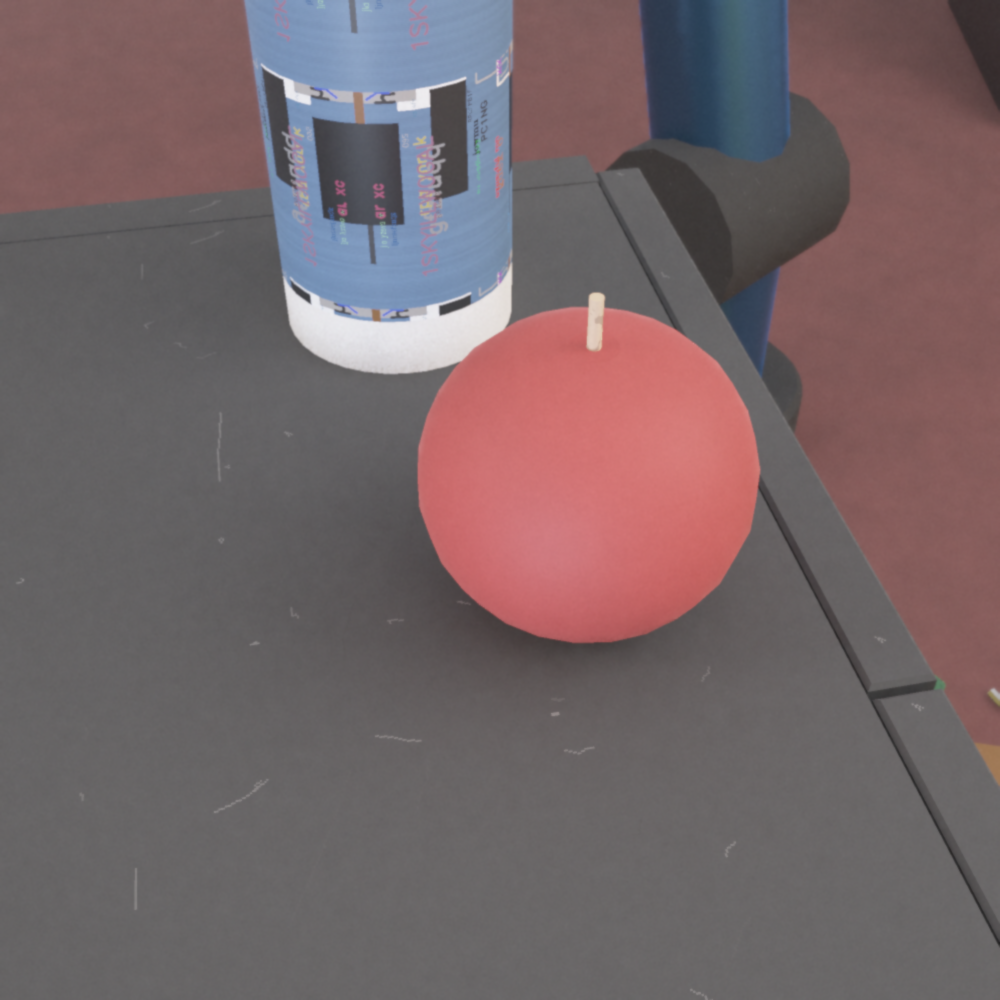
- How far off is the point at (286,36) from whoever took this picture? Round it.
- 26 centimeters
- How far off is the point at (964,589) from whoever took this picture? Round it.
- 70 centimeters
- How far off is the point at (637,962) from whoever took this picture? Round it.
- 20 centimeters
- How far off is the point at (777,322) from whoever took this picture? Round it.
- 89 centimeters
